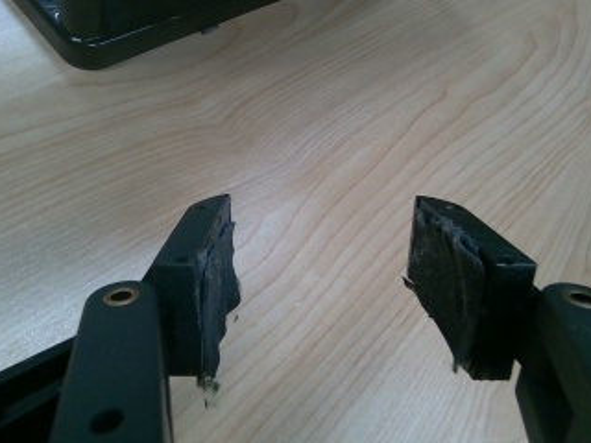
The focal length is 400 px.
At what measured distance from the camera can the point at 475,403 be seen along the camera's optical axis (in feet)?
0.56

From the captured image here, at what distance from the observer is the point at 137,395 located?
5.1cm

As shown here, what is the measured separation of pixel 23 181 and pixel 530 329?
6.28 inches

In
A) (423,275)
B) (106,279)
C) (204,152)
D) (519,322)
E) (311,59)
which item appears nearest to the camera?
(519,322)

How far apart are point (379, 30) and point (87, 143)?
0.19 m

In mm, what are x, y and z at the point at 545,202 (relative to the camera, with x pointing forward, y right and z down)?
(240, 147, -12)

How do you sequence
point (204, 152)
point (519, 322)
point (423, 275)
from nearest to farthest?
1. point (519, 322)
2. point (423, 275)
3. point (204, 152)

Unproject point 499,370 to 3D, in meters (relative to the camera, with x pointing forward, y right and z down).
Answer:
(0.078, 0.039, 0.029)

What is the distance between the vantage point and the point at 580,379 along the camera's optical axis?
0.181ft

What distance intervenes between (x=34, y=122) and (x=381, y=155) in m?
0.16

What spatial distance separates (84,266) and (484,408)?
16.8 centimetres

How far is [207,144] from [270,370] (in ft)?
0.32

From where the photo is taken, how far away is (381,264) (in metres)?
0.18

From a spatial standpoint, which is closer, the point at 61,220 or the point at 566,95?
the point at 61,220

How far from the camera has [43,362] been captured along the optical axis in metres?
0.07

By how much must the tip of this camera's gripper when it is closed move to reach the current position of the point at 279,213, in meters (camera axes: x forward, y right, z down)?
(0.061, -0.013, -0.006)

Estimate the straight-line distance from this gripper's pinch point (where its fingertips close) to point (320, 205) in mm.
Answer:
71

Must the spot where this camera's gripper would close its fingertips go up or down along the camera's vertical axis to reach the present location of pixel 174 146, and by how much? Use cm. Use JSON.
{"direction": "up", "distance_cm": 3.4}

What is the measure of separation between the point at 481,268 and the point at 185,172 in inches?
4.88

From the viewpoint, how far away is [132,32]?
0.557ft

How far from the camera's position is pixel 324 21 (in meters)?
0.24

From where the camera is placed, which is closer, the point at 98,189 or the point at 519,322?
the point at 519,322

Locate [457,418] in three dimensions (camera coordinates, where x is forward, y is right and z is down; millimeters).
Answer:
(163, 65, 80)

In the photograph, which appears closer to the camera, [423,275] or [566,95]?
[423,275]

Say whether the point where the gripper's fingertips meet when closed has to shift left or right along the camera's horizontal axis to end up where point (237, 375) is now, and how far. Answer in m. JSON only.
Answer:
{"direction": "left", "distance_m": 0.027}

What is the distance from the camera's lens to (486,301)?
0.07 m

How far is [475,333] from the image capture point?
7.6 centimetres
